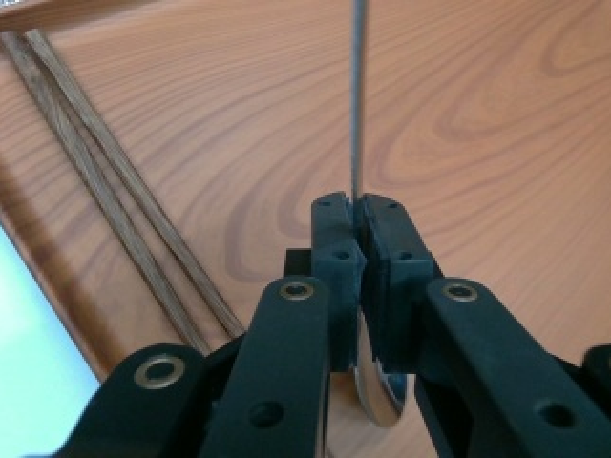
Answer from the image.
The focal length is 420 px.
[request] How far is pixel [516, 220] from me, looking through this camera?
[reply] 20 cm
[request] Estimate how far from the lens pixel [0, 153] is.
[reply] 15 cm
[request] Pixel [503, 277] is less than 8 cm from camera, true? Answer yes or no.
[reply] No
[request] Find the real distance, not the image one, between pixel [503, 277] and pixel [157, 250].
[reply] 15 cm
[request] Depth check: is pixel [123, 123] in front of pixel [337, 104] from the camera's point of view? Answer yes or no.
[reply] Yes
